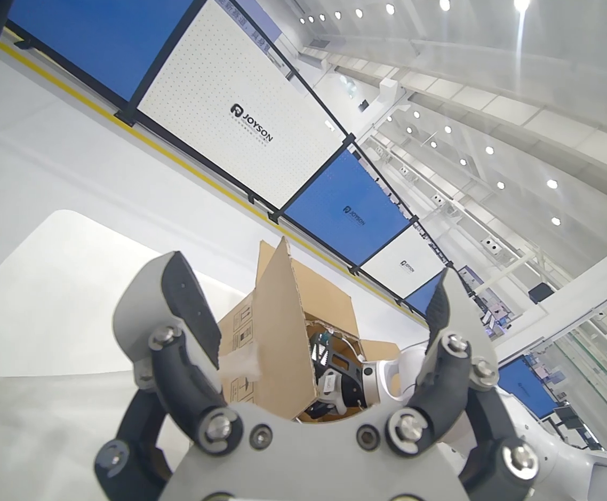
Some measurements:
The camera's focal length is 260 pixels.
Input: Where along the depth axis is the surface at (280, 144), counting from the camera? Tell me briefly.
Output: 7.6 ft, roughly.
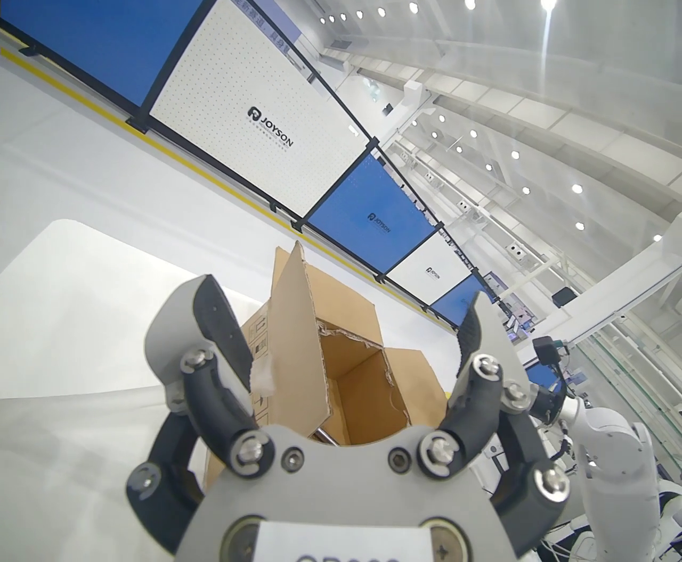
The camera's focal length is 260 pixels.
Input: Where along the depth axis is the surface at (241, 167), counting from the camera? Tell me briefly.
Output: 7.1 ft, roughly.
